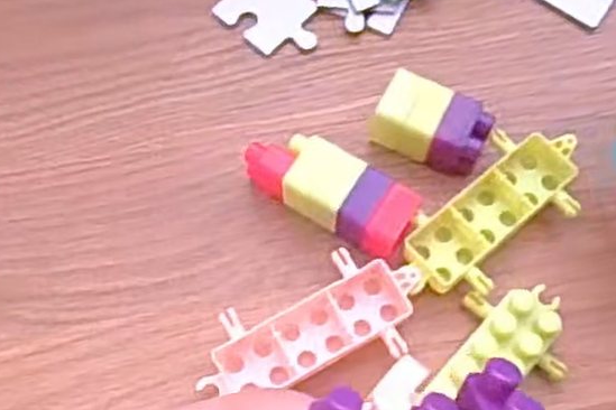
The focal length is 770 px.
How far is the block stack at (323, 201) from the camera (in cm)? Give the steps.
Endpoints: (252, 142), (407, 236)
True size: about 5.8 cm
Apparent size = sqrt((407 - 252)^2 + (236 - 142)^2) = 181 px
Depth = focal length * true size / apparent size = 770 * 5.8 / 181 = 24.7 cm
